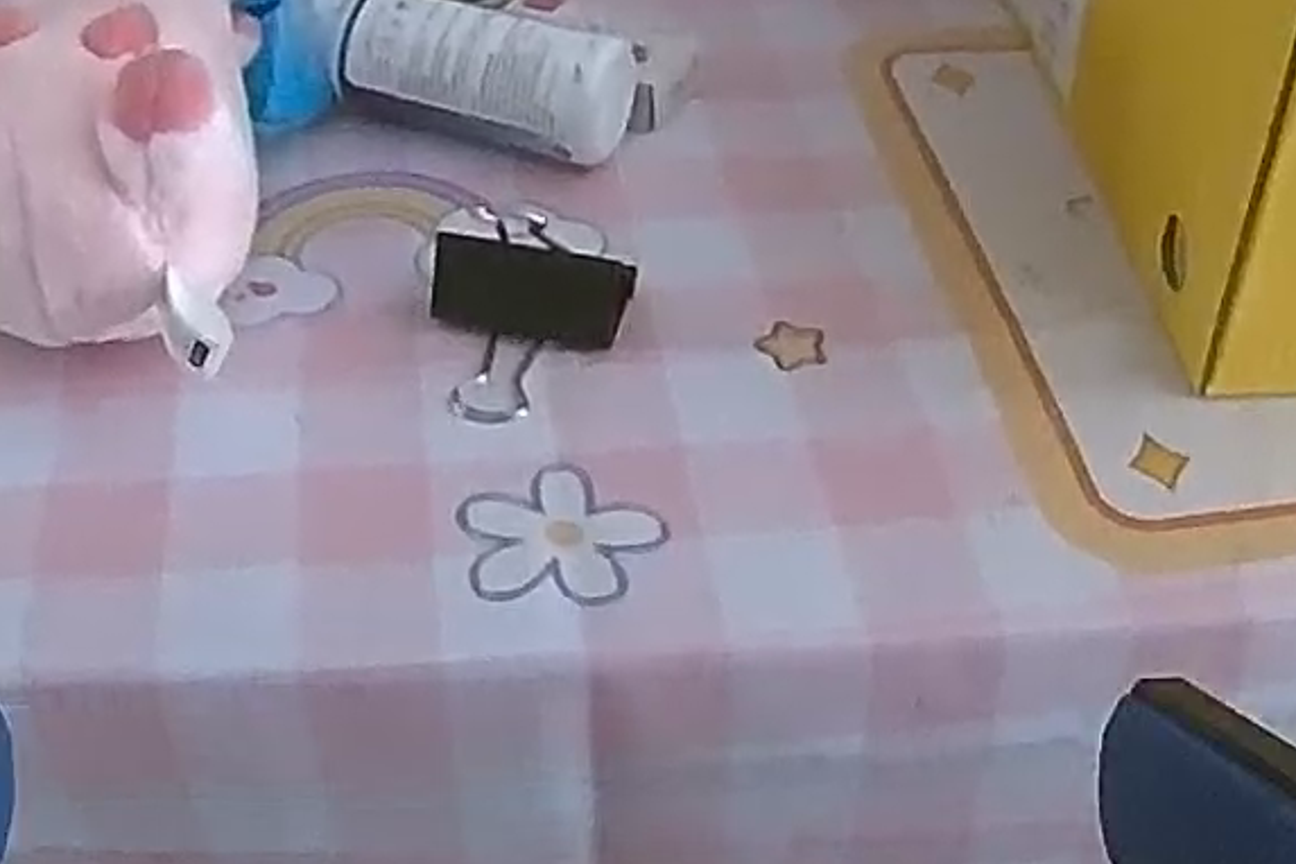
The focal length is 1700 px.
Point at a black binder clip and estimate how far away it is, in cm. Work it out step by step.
Location: (532, 288)
Edges: (430, 315), (623, 315)
Apparent span = 623 - 430 = 193 px
Actual span: about 4.2 cm
Depth = focal length * actual span / apparent span = 1700 * 4.2 / 193 = 37.0 cm
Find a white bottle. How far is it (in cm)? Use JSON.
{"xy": [485, 75], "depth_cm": 40.5}
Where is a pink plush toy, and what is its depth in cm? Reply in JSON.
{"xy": [68, 148], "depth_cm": 32.4}
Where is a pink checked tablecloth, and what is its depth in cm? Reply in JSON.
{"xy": [206, 573], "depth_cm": 31.2}
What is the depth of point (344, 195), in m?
0.408
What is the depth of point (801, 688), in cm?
30.2
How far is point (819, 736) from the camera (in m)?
0.309
